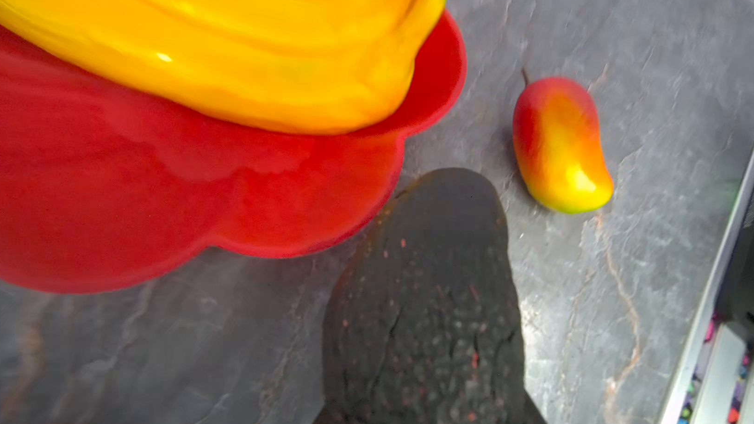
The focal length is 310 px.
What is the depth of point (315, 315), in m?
0.162
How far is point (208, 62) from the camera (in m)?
0.151
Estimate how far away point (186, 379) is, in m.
0.143
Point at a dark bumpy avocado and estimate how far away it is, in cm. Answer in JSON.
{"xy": [428, 333], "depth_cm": 6.4}
